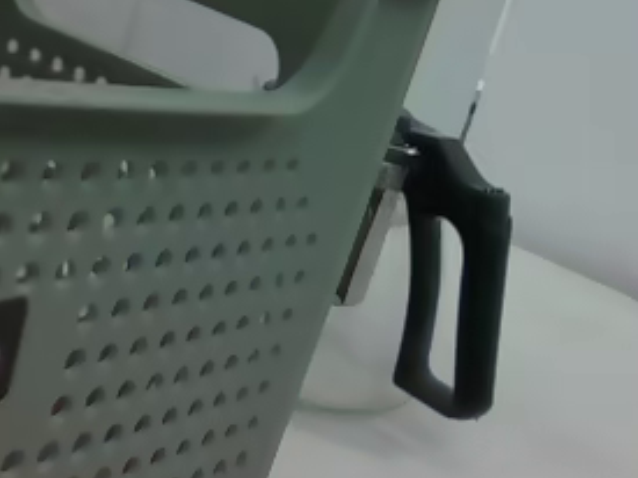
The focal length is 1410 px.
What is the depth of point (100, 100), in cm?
25.4
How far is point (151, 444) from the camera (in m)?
0.321
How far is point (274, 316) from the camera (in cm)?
35.1
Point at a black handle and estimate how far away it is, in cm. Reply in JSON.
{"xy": [444, 189], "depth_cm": 55.1}
